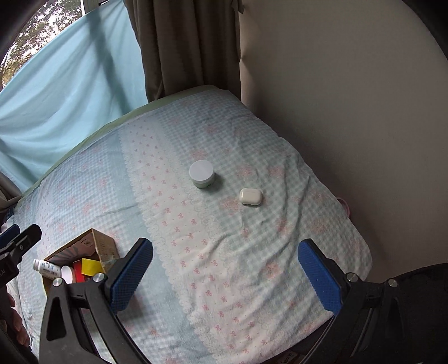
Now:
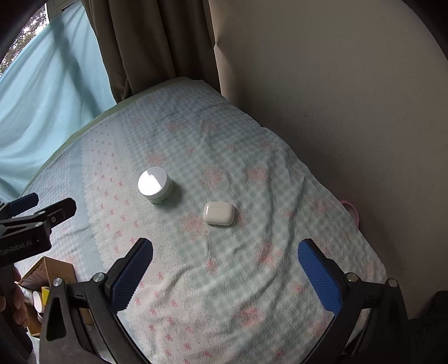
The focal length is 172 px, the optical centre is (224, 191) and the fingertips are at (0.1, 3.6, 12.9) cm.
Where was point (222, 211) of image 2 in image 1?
[254, 195]
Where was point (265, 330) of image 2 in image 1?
[282, 281]
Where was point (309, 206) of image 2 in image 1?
[312, 196]
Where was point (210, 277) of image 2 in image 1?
[244, 241]
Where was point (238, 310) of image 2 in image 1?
[264, 265]
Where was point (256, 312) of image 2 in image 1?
[276, 267]
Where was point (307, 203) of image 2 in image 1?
[311, 194]
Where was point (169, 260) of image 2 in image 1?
[212, 230]
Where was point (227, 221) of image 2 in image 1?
[257, 201]
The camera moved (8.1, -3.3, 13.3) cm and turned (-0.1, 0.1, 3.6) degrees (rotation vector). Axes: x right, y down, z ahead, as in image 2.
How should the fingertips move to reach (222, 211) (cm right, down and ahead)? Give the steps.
In image 1: (254, 195)
Lens distortion: small
Without the rotation = (254, 195) rotated by (0.1, -0.1, -3.6) degrees = (254, 193)
Shift in x = 254 − 222 = 32 px
Pixels from centre = 254 − 224 = 30 px
Depth = (focal length × move right − pixels from centre × move ahead) ÷ shift = (172 × 8.1 − 30 × 13.3) ÷ 32 = (1393.2 − 399) ÷ 32 = 994.2 ÷ 32 = 31.1 cm
Right of the camera ≈ -0.2 cm
Down from the camera ≈ 3.6 cm
From the fingertips = (right, down, depth) − fingertips = (-0.2, 3.6, 31.1) − (0.1, 3.6, 12.9) = (-0.3, 0.0, 18.2) cm
Between the fingers? no
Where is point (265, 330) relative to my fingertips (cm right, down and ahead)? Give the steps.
In image 1: (282, 281)
Lens distortion: too large to triangulate
Depth ≈ 21.6 cm
Right of the camera ≈ 7.0 cm
Down from the camera ≈ 23.8 cm
From the fingertips = (right, down, depth) − fingertips = (7.0, 23.8, 21.6) − (0.1, 3.6, 12.9) = (6.9, 20.2, 8.7) cm
Between the fingers? no
